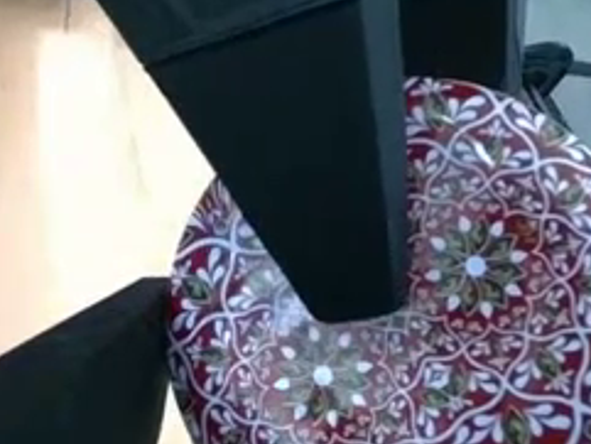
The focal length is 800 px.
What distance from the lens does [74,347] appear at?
8.4cm

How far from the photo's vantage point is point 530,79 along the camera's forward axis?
598 millimetres

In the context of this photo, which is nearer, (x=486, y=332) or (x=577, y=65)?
(x=486, y=332)

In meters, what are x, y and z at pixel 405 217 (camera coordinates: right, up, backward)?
(0.013, 0.001, -0.091)

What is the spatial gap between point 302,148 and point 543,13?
2630 millimetres

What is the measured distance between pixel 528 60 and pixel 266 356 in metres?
0.545

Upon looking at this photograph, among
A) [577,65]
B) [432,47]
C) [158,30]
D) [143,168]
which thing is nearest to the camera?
[158,30]

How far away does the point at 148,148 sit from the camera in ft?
1.405

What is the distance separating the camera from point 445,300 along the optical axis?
9.2 cm

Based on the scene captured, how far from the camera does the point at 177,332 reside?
10.1 centimetres

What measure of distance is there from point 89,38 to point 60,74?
0.037m

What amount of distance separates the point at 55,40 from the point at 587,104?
2.095 m

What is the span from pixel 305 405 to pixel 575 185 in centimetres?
4.0

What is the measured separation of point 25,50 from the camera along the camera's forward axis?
0.432m

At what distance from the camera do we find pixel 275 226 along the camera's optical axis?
3.46 inches

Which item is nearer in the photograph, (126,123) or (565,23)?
(126,123)

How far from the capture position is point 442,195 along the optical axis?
3.66 inches

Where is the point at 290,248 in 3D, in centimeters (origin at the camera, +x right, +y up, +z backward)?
(0.0, -0.3, -8.9)

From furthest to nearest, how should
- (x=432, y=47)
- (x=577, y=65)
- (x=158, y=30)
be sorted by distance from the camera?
1. (x=577, y=65)
2. (x=432, y=47)
3. (x=158, y=30)

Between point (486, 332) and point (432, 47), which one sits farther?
point (432, 47)

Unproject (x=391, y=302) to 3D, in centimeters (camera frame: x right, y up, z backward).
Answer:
(1.1, -0.9, -9.1)

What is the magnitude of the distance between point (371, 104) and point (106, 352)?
3.8cm

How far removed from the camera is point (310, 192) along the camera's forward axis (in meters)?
0.086
